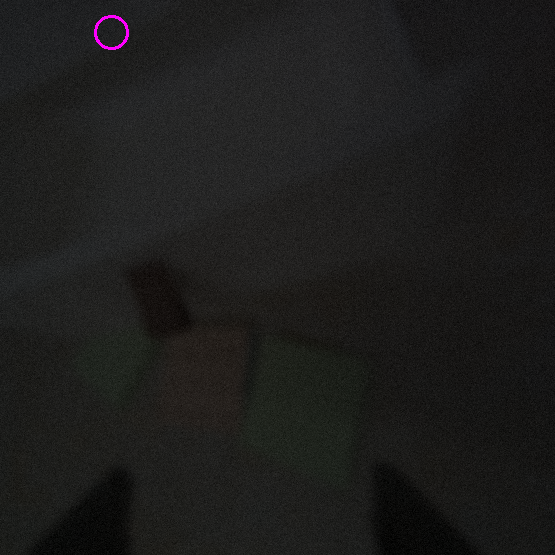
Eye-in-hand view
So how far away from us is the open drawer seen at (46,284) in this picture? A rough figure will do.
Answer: About 6 inches.
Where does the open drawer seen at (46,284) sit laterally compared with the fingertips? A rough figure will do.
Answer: Left by 4 inches.
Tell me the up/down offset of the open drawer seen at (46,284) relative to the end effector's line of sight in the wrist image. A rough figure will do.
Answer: Up by 1 inch.
